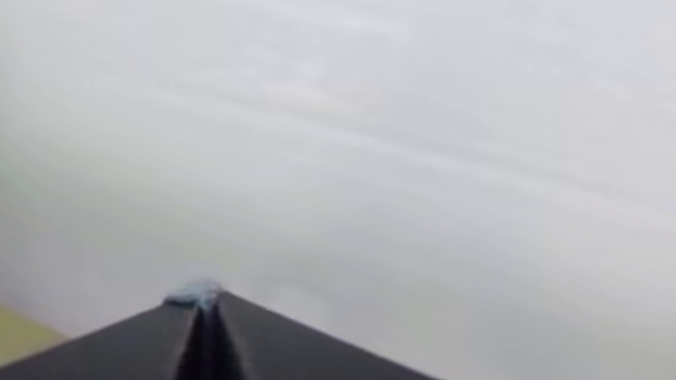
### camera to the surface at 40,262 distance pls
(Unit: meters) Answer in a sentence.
The surface at 40,262 is at a depth of 0.727 m.

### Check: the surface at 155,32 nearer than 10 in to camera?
no

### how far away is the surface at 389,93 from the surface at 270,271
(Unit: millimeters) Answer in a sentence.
The surface at 270,271 and the surface at 389,93 sit about 240 mm from each other.

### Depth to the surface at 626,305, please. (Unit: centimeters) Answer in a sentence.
The surface at 626,305 is at a depth of 55.9 cm.

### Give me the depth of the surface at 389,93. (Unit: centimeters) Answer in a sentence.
From the viewpoint of this photo, the surface at 389,93 is 50.5 cm away.

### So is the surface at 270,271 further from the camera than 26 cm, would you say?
yes

